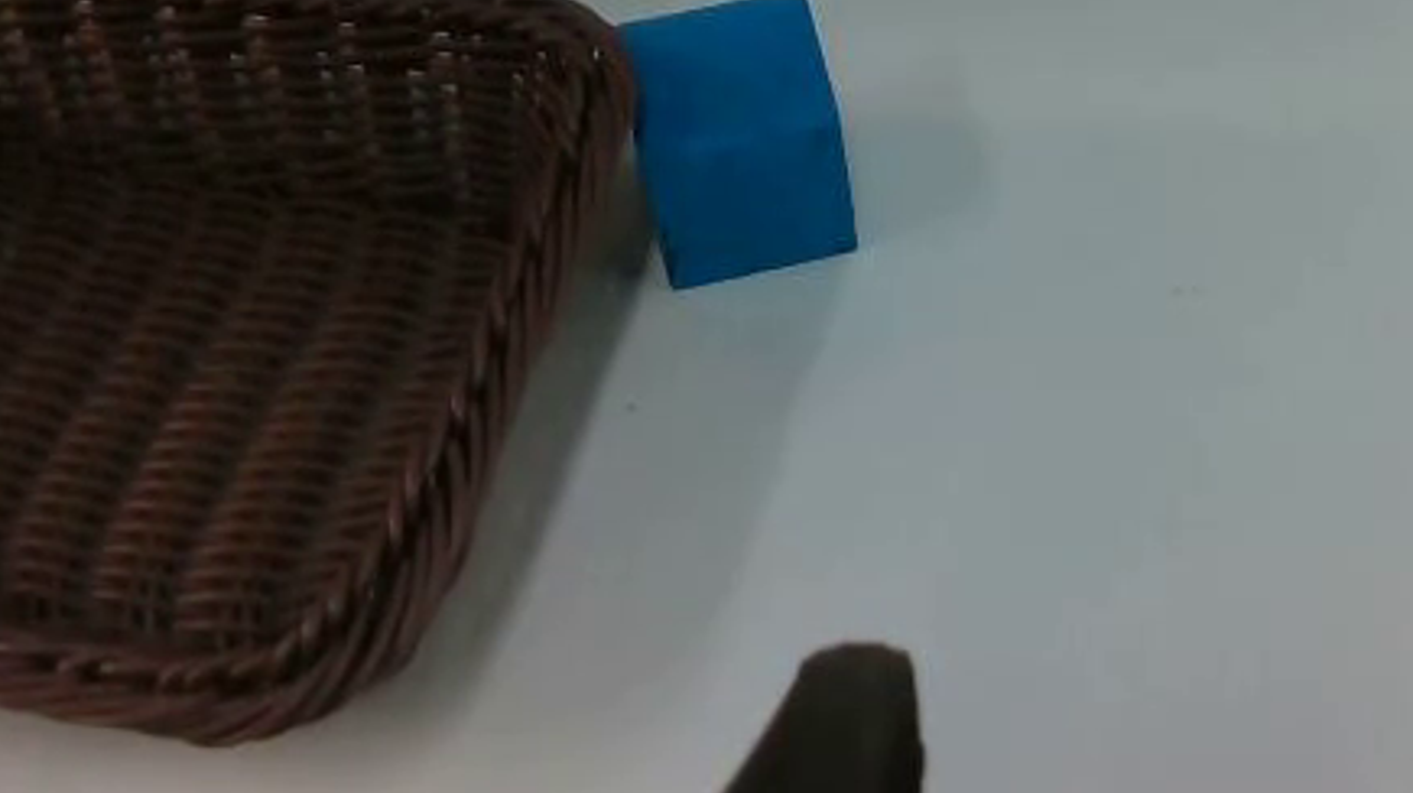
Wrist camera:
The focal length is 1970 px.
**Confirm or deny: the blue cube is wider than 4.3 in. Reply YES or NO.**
NO

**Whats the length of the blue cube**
around 2.7 in

